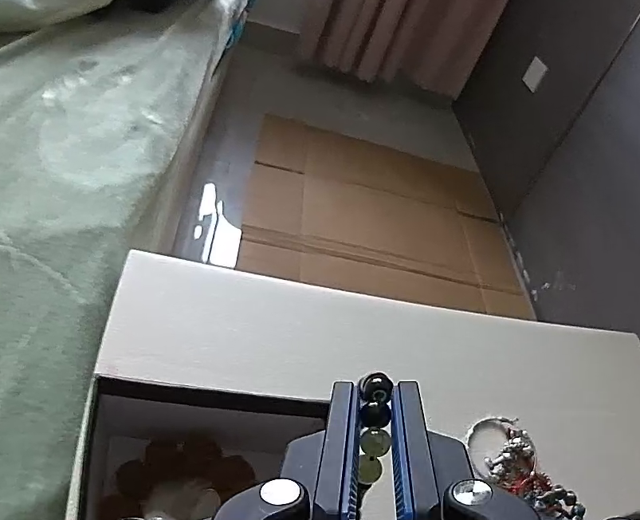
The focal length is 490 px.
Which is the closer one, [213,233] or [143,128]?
[143,128]

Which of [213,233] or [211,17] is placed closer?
[211,17]

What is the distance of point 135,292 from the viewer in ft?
0.922

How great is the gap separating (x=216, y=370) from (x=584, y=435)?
0.840ft

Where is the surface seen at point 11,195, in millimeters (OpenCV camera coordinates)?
(-223, -47, 300)

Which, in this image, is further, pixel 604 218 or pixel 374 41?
pixel 374 41

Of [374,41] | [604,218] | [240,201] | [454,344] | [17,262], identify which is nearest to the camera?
[17,262]

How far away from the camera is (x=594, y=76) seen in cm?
97.4

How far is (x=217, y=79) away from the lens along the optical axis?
0.945m

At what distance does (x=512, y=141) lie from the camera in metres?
1.307

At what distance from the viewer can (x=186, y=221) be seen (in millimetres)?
970

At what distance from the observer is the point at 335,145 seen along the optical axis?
132.3 cm

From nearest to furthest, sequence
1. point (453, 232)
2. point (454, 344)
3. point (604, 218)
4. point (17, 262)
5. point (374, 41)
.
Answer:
point (17, 262) < point (454, 344) < point (604, 218) < point (453, 232) < point (374, 41)

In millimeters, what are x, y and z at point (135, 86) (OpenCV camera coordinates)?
(-189, -173, 449)

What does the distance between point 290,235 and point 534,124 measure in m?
0.736

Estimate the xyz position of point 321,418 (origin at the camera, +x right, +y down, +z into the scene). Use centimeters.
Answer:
(0.0, 6.7, 20.2)

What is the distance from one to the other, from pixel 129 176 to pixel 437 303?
0.767m

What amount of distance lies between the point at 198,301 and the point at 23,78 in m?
0.320

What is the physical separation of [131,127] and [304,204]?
713 mm

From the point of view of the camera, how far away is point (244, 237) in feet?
3.227

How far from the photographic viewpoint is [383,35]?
144.6 centimetres

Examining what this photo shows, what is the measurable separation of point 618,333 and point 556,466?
0.582 feet

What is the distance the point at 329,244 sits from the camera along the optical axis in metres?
1.037
